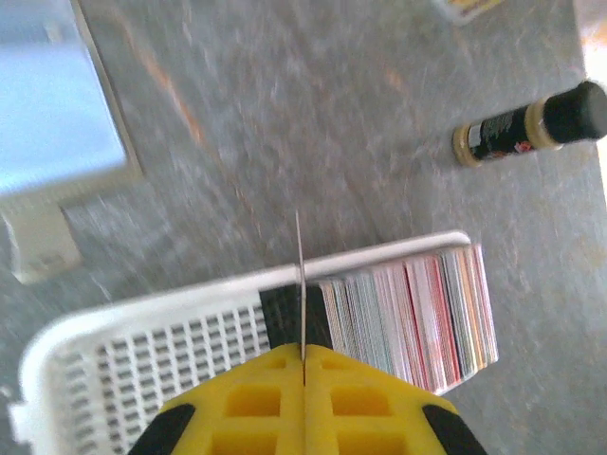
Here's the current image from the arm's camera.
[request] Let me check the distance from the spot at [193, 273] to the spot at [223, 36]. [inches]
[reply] 5.6
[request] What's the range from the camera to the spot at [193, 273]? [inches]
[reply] 8.2
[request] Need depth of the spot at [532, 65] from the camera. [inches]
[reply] 15.9
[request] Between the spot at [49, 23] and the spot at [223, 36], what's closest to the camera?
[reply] spot at [49, 23]
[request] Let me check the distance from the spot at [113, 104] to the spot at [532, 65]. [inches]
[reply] 16.7
